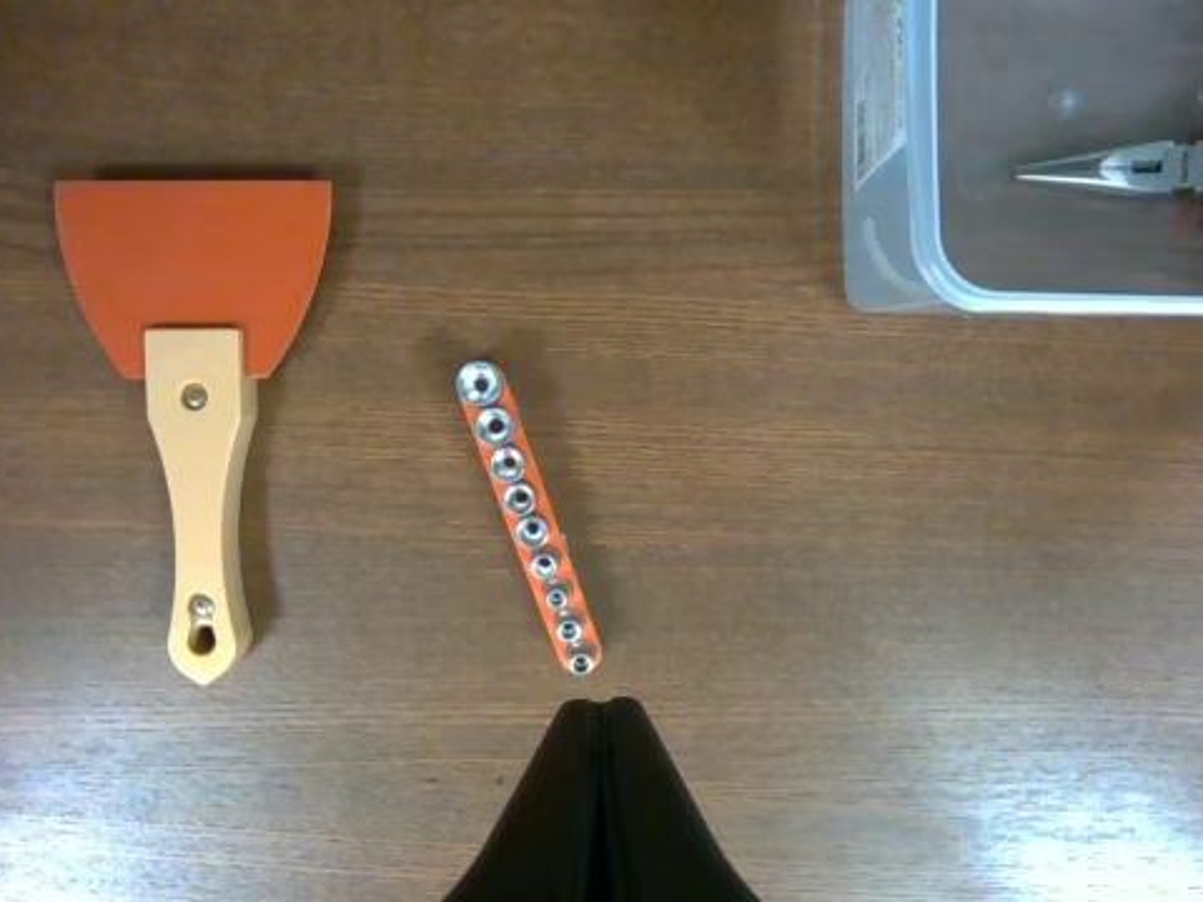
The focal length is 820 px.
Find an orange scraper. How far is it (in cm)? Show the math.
Location: (191, 254)
Opposite edges: (192, 181), (192, 677)
Size in the image = 677 - 181 = 496 px
Actual size ~ 17.9 cm
Depth = focal length * actual size / size in the image = 820 * 17.9 / 496 = 29.6 cm
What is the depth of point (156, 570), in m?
0.308
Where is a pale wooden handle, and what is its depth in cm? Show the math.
Location: (196, 384)
Opposite edges: (196, 328), (224, 670)
Size in the image = sqrt((224 - 196)**2 + (670 - 328)**2) = 343 px
Actual size ~ 12.4 cm
Depth = focal length * actual size / size in the image = 820 * 12.4 / 343 = 29.6 cm
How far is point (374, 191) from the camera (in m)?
0.304
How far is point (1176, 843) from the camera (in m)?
0.325
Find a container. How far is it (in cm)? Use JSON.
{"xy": [993, 86], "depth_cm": 30.9}
